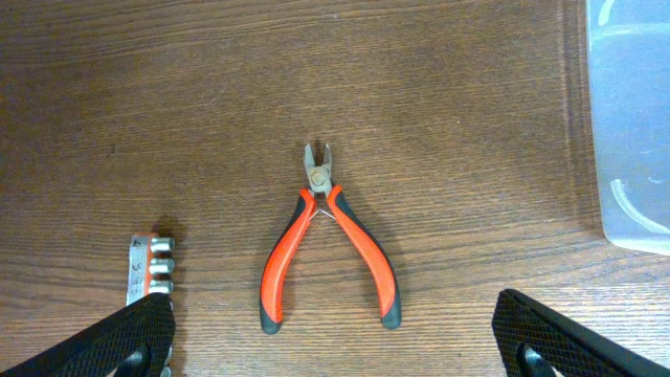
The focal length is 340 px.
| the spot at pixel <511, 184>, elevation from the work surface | 0.0 cm |
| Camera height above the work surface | 19.7 cm |
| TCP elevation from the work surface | 9.9 cm |
